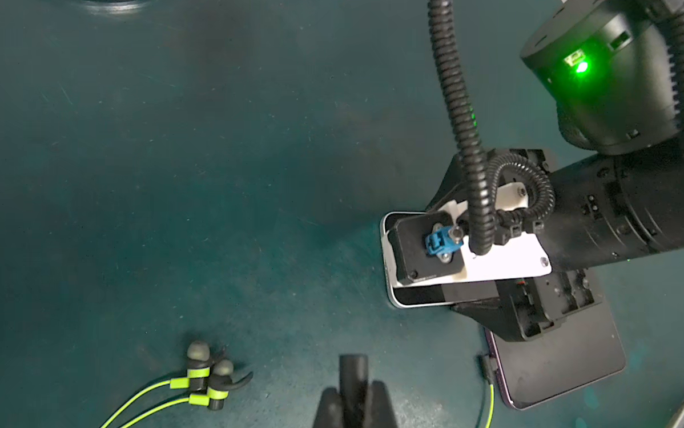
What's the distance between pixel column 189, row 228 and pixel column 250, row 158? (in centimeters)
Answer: Around 6.5 centimeters, point to point.
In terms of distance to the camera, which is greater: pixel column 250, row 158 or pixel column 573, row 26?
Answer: Pixel column 250, row 158 is further away.
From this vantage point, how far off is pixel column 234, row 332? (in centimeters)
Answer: 25.1 centimeters or so.
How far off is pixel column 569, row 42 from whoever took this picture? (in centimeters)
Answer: Looks like 15.4 centimeters.
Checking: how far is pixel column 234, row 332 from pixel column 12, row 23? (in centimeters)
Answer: Around 23.8 centimeters.
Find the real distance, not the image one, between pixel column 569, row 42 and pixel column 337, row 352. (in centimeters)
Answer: Best guess: 21.9 centimeters.
